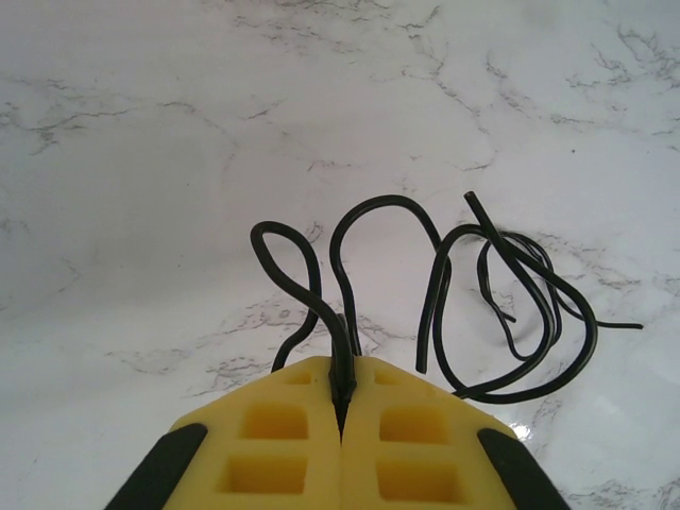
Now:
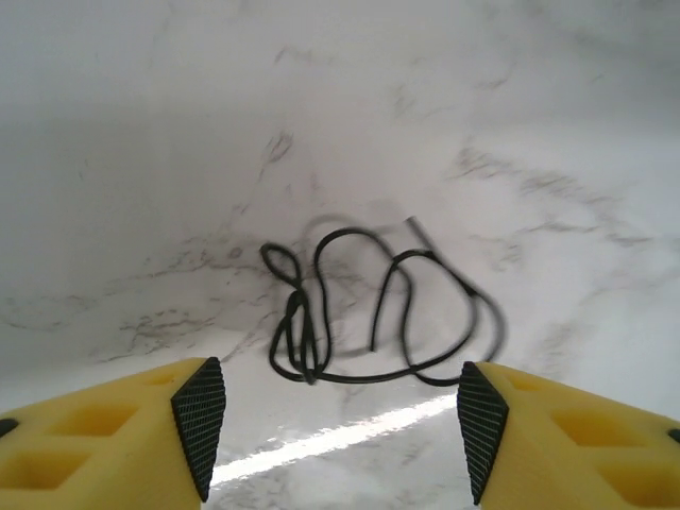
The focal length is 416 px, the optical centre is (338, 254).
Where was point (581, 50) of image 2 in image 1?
[557, 129]
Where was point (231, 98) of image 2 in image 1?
[277, 202]
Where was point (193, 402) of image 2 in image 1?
on the gripper
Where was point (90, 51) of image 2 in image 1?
[183, 181]
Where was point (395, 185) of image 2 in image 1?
[403, 254]
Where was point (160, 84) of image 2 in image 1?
[229, 198]
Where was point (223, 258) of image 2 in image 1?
[276, 318]
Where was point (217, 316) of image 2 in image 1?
[273, 360]
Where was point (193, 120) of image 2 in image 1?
[252, 220]
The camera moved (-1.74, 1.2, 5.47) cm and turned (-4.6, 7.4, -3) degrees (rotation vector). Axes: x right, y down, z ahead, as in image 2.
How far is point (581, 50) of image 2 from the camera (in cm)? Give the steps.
Same point in image 1: (557, 129)
Lens distortion: small
Corrected for the turn = (557, 129) rotated by (4.6, -7.4, 3) degrees = (504, 110)
Parallax in x = 504 - 581 = -77 px
Pixels from centre = 504 - 338 = 166 px
Depth = (focal length · move right - pixels from centre · move ahead) / parallax = (416 · (-1.74) - 166 · 5.47) / (-77) = (-723.84 - 908.02) / (-77) = -1631.86 / (-77) = 21.2 cm
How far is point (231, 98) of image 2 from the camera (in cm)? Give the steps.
Same point in image 1: (277, 202)
Lens distortion: small
Corrected for the turn = (277, 202) rotated by (4.6, -7.4, 3) degrees = (223, 161)
Parallax in y = 161 - 98 = 63 px
Pixels from centre = 161 - 254 = -93 px
Depth = (focal length · move down - pixels from centre · move ahead) / parallax = (416 · 1.2 - (-93) · 5.47) / 63 = (499.2 - (-508.71)) / 63 = 1007.91 / 63 = 16.0 cm
